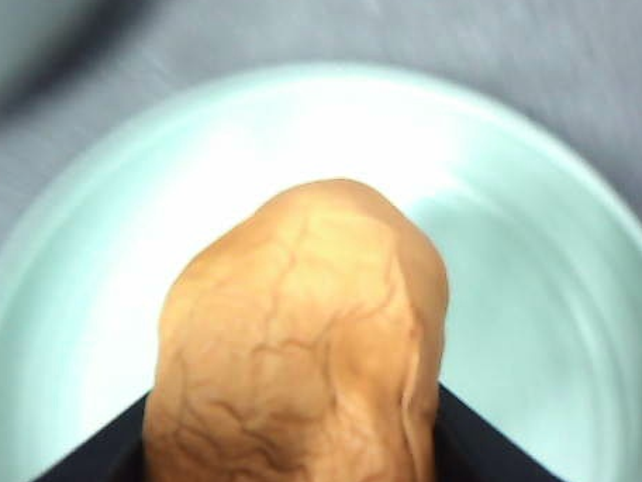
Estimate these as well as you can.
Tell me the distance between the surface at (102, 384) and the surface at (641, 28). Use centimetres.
19.5 cm
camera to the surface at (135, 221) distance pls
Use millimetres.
201 mm
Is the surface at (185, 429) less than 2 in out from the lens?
no
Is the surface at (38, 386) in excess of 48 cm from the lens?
no
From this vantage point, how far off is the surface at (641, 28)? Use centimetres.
19.7 cm
